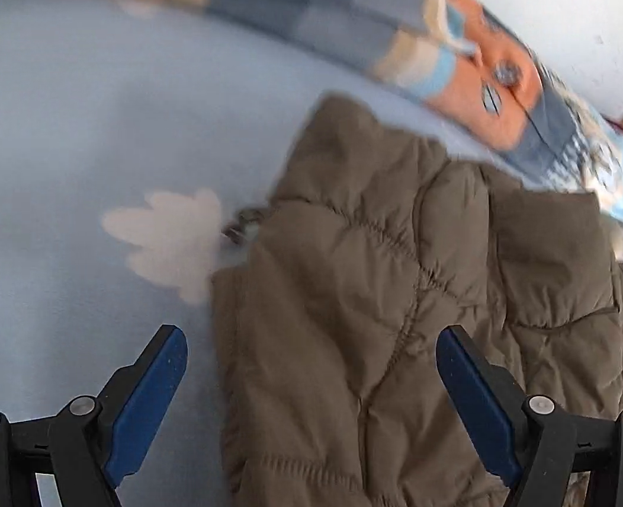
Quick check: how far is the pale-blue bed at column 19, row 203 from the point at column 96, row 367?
11.2 centimetres
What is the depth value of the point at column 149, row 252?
20.0 centimetres
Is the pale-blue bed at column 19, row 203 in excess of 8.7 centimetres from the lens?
yes
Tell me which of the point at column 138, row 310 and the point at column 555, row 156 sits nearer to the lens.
the point at column 138, row 310
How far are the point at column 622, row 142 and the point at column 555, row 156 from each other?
28.4 centimetres
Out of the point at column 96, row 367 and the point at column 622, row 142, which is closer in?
the point at column 96, row 367
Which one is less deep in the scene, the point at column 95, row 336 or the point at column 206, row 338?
the point at column 95, row 336
